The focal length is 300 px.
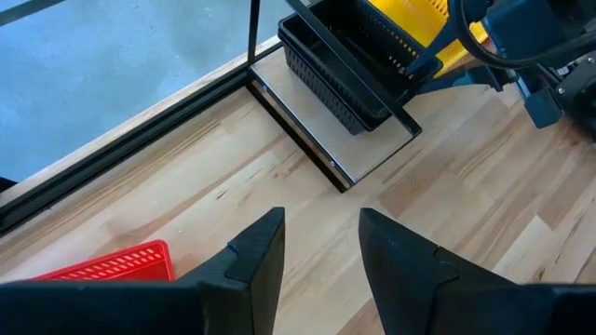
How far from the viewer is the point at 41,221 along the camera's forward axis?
33.6cm

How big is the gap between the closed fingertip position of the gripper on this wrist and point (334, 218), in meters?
0.28

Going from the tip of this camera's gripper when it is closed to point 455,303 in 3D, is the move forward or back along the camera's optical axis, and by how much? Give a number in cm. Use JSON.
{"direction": "back", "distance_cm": 5.6}

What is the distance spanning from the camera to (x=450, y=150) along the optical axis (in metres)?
0.45

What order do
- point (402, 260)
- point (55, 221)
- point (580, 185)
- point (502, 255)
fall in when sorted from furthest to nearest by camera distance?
point (580, 185), point (502, 255), point (55, 221), point (402, 260)

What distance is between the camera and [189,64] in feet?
4.62

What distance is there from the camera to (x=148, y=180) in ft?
1.21

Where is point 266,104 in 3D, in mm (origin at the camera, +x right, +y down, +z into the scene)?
(-46, -92, 420)

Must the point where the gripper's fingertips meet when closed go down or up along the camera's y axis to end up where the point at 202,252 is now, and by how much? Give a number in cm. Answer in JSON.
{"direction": "down", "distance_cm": 7.7}

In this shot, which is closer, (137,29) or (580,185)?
(580,185)

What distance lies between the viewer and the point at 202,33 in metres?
1.48

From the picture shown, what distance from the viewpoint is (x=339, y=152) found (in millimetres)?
364

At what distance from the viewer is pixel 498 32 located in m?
0.24

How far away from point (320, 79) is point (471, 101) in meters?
0.29

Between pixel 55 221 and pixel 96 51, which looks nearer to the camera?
pixel 55 221

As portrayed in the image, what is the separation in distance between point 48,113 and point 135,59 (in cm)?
42.1

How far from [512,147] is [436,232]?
200 mm

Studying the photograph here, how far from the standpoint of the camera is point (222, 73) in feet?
1.37

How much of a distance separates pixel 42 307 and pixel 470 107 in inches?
21.52

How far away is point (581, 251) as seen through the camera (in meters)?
0.42

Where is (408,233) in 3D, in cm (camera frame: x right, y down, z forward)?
(3.0, 1.7, 8.3)

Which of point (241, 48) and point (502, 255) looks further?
point (241, 48)

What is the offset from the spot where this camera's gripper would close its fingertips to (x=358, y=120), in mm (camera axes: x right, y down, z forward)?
(53, -73, 214)

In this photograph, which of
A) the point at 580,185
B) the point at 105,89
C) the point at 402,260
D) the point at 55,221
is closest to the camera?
the point at 402,260

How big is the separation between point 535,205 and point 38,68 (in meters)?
1.79

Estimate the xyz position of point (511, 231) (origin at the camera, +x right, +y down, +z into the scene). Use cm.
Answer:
(29.6, 8.5, 41.8)

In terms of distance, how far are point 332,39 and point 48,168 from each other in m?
0.35
